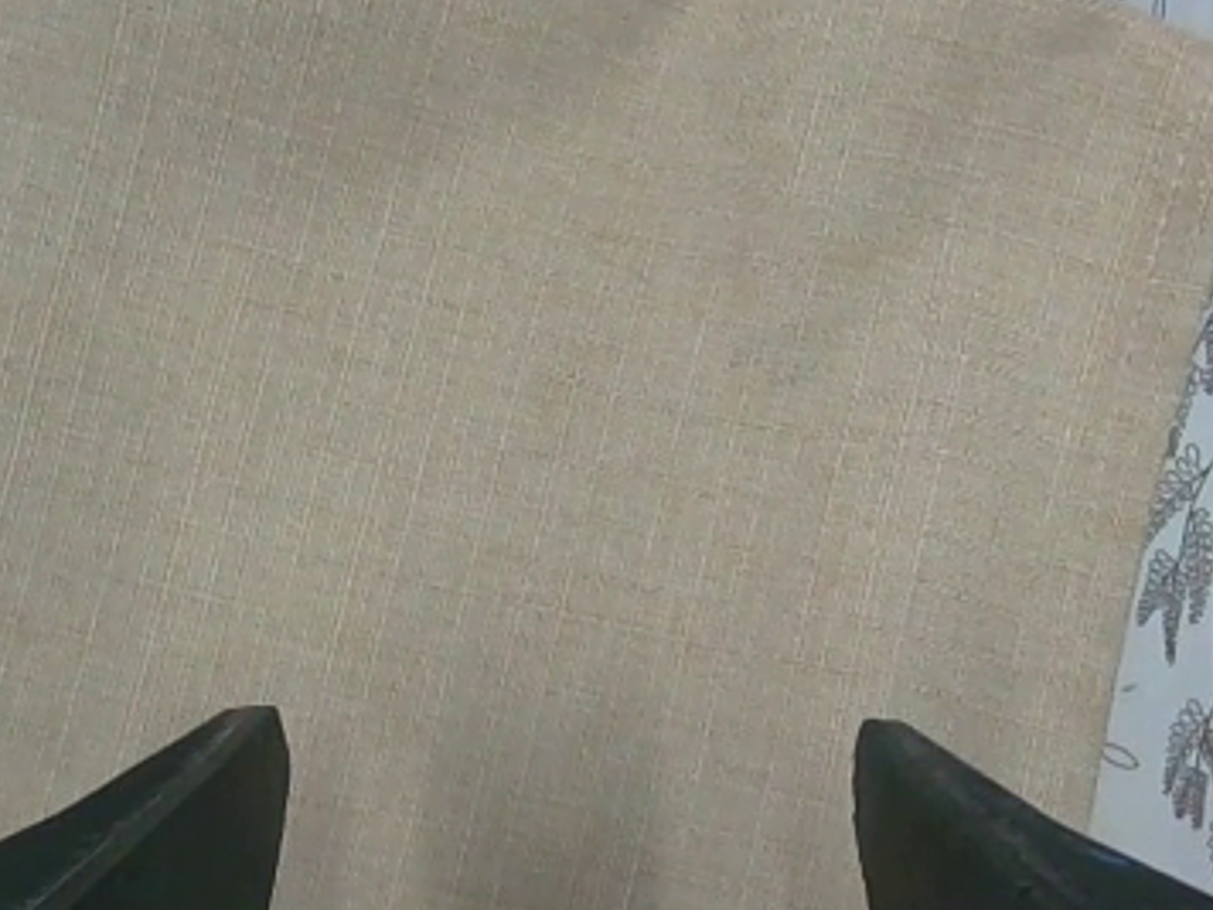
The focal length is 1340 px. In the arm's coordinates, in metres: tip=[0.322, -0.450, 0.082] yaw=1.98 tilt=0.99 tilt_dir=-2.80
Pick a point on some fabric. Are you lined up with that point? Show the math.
Fabric: pixel (151, 247)
Spot straight below the gripper: (529, 743)
Error right in the picture: about -0.059 m
Error up in the picture: about 0.076 m
Picture right, in the arm's axes = (cos(yaw), sin(yaw)) = (cos(1.98), sin(1.98)) = (-0.398, 0.917)
Picture up, in the arm's axes = (-sin(yaw), cos(yaw)) = (-0.917, -0.398)
Move = error right * picture right + error up * picture up = -0.059 * (-0.398, 0.917) + 0.076 * (-0.917, -0.398) = (-0.046, -0.084) m
Target = tip + move = (0.322, -0.450) + (-0.046, -0.084) = (0.276, -0.534) m
Distance to move = sqrt((-0.046)^2 + (-0.084)^2) = 0.096 m
Lined up (within 0.02 m)? 0.096 >= 0.02, so no
